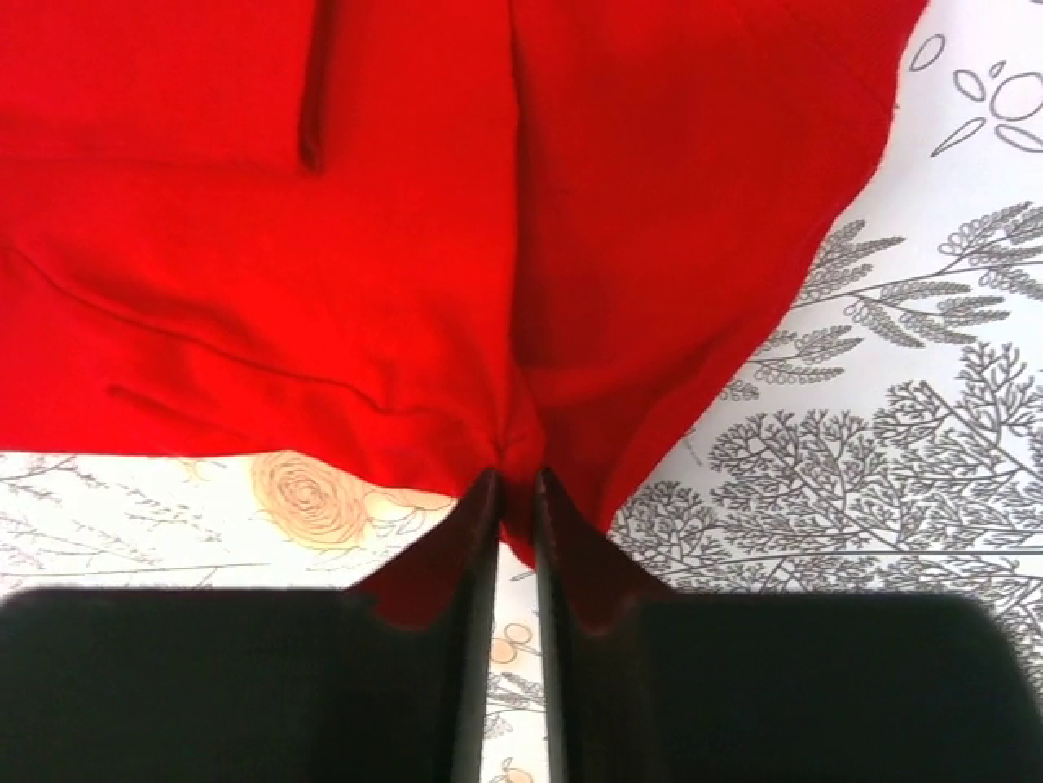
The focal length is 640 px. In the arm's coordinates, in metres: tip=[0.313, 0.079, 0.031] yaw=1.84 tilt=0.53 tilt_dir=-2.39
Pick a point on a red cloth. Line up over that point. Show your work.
Red cloth: pixel (571, 204)
Spot straight below the gripper: (529, 457)
Gap right in the picture ≈ 0.008 m
Gap up in the picture ≈ 0.060 m
Picture right, in the arm's axes = (cos(yaw), sin(yaw)) = (cos(1.84), sin(1.84)) = (-0.266, 0.964)
Picture up, in the arm's axes = (-sin(yaw), cos(yaw)) = (-0.964, -0.266)
Move = gap right · picture right + gap up · picture up = 0.008 · (-0.266, 0.964) + 0.060 · (-0.964, -0.266) = (-0.060, -0.008) m
Goal = tip + move = (0.313, 0.079) + (-0.060, -0.008) = (0.253, 0.071) m
Distance to move = √((-0.060)² + (-0.008)²) = 0.061 m
Already lined up (within 0.02 m)? 0.061 ≥ 0.02, so no
